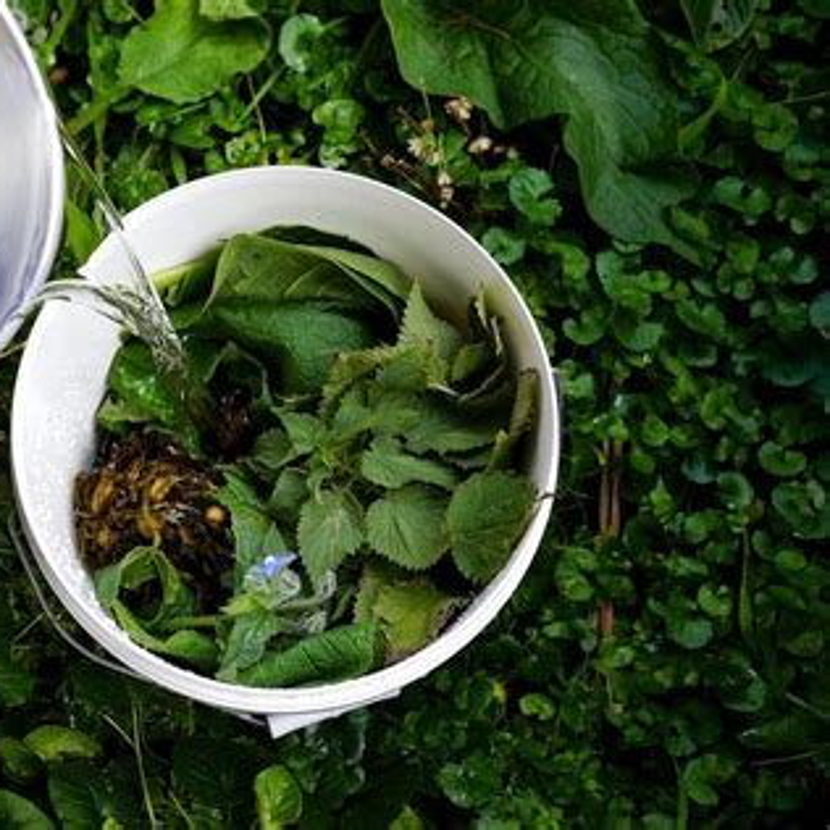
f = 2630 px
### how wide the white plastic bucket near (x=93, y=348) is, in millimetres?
Roughly 291 millimetres.

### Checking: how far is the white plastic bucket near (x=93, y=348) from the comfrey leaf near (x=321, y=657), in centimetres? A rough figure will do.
Roughly 22 centimetres.

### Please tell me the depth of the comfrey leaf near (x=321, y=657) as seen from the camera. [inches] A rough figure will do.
Roughly 55 inches.

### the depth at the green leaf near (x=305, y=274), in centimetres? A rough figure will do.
Roughly 145 centimetres.

